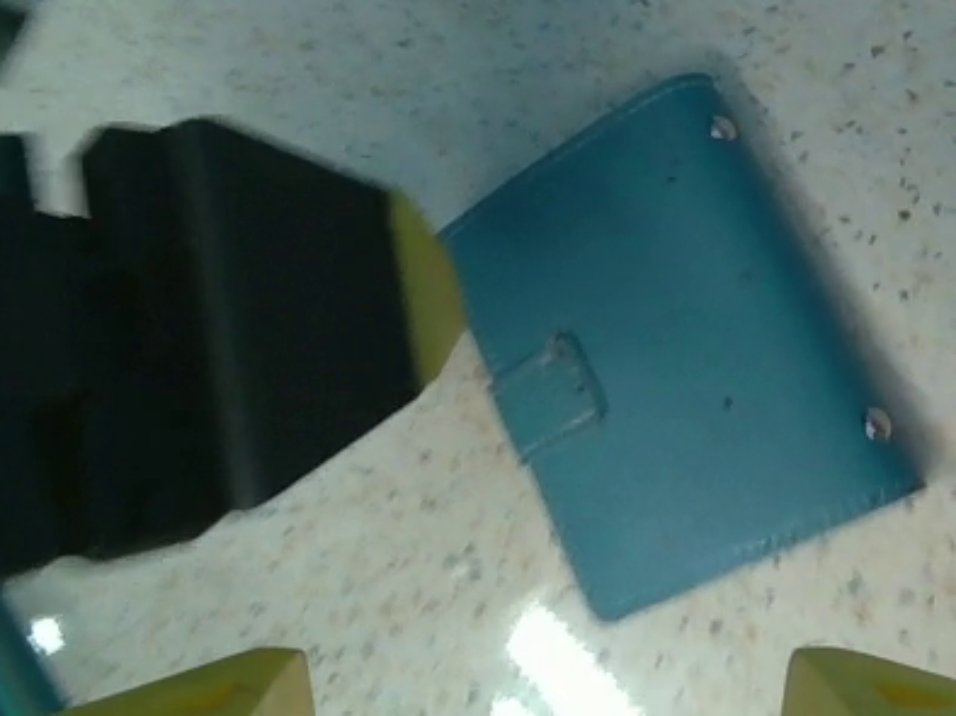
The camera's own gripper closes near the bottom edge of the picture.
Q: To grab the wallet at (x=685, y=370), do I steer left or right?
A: I'm going with right.
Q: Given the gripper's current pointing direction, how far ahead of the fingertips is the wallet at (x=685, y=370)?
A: The wallet at (x=685, y=370) is 0.113m ahead.
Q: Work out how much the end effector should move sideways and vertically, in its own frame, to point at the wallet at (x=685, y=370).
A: It's 0.031m right and 0.024m down.
